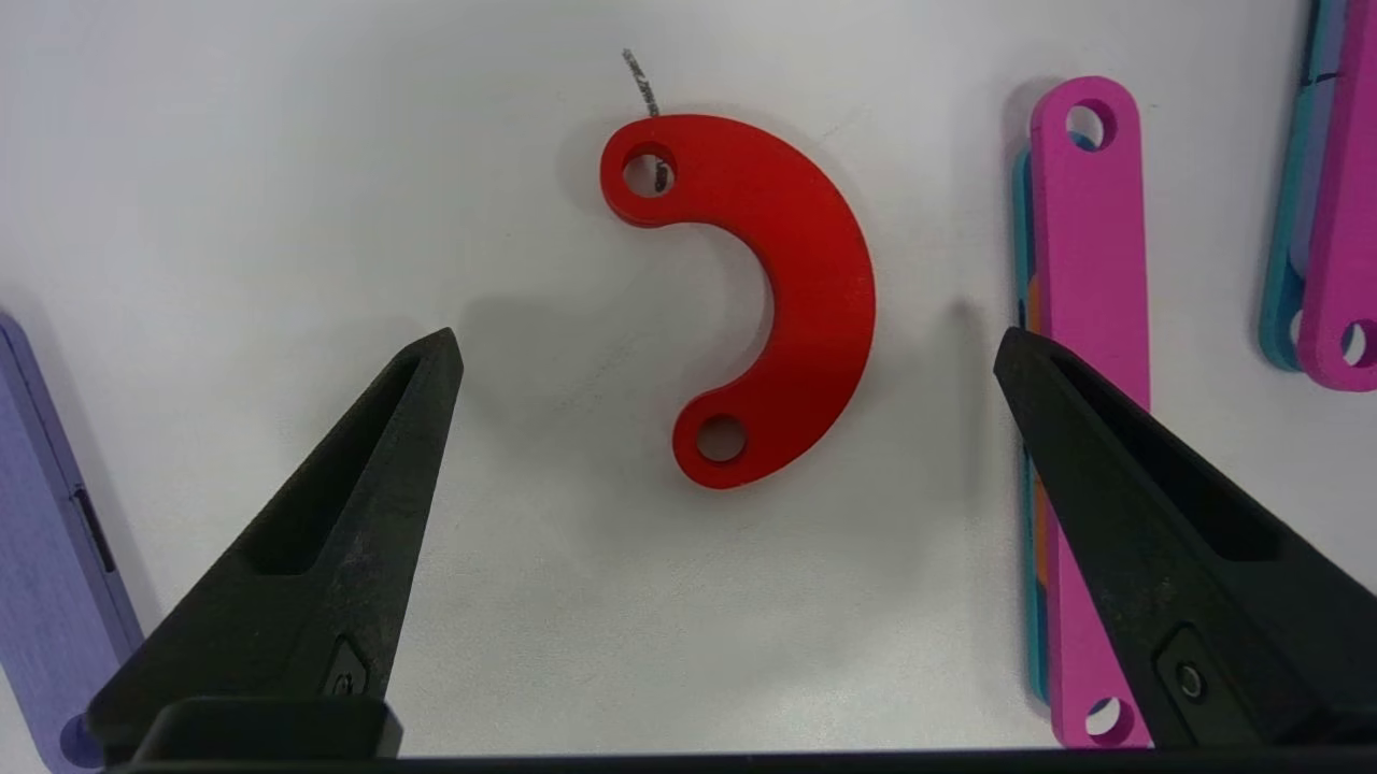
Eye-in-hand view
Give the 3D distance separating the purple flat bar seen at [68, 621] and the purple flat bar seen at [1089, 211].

I'd say 196 millimetres.

